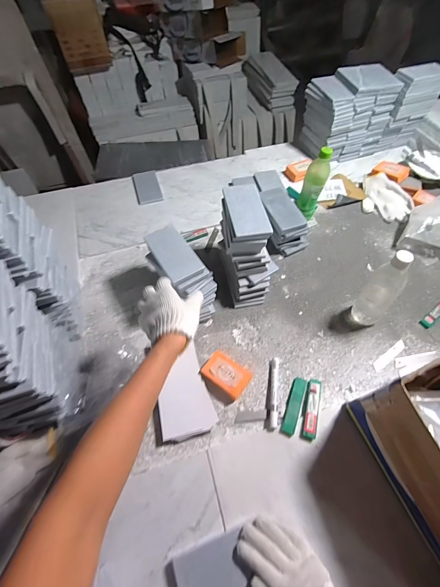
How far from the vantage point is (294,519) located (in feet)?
1.540

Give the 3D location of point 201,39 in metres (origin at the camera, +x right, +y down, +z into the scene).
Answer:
(-0.109, -1.468, 1.607)

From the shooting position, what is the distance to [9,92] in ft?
4.493

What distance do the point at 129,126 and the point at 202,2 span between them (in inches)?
28.74

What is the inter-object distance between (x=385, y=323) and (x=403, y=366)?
109mm

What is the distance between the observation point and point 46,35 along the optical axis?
180.7cm

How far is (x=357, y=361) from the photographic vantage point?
24.58 inches

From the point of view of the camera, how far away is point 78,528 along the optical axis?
22.0cm

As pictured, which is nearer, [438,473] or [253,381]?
[438,473]

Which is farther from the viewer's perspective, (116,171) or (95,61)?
(95,61)

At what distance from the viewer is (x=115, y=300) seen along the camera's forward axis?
0.719 m

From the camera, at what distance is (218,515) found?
47.4cm

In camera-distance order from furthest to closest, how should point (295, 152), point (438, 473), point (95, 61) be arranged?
point (95, 61) → point (295, 152) → point (438, 473)

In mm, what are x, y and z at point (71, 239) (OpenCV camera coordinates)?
(-433, -157, 808)

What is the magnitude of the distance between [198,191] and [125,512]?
0.851 meters

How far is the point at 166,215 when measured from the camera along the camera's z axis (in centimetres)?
86.6

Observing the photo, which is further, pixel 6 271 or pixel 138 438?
pixel 6 271

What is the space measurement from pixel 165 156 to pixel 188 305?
1.109 m

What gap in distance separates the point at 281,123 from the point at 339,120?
3.757 feet

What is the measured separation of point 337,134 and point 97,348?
99.0cm

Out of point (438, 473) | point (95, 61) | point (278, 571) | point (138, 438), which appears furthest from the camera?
point (95, 61)

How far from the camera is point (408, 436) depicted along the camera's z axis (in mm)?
399

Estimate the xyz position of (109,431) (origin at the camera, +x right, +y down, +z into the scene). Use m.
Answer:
(-0.109, 0.135, 0.272)
